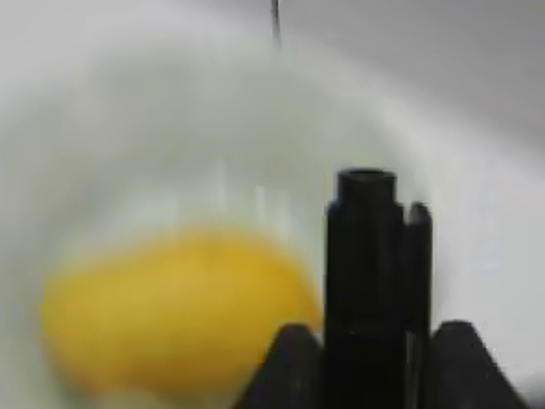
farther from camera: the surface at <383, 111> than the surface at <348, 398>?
yes
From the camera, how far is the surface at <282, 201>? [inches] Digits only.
22.4
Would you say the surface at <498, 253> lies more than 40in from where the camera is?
no
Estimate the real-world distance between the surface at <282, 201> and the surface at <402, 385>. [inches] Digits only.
18.1
